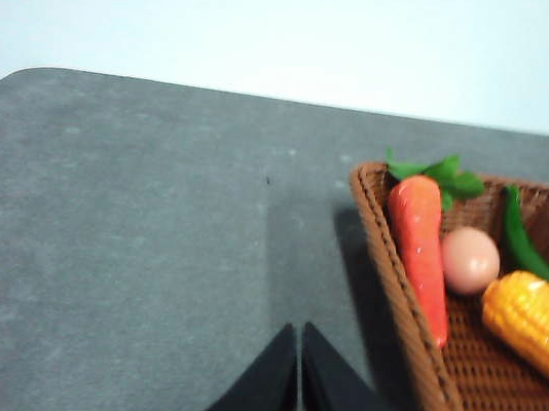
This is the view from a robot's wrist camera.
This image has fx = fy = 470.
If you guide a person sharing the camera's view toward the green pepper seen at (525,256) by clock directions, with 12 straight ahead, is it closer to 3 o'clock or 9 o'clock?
3 o'clock.

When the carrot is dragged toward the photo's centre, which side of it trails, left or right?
Right.

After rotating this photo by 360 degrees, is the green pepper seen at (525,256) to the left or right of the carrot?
Right.

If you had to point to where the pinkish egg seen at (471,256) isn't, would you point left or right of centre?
Left.

